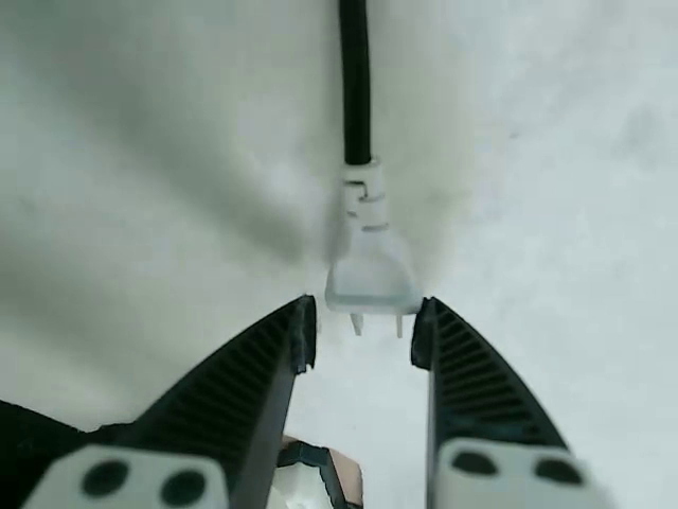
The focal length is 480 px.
The depth at the plug @ (369, 270) is 12.1 cm.
The actual distance between the spot at (628, 360) and the plug @ (369, 270) is close to 8.0 cm.
From the spot at (203, 349) to the spot at (206, 172) it is 7.4 cm.
The camera's distance to the spot at (542, 240) comes out to 11.2 cm.
The camera's distance to the spot at (600, 38) comes out to 8.2 cm.
Of the spot at (332, 370) and the spot at (628, 360), the one farther from the camera is the spot at (332, 370).
Of the two, the spot at (206, 172) and the spot at (203, 349), the one nearest the camera is the spot at (206, 172).
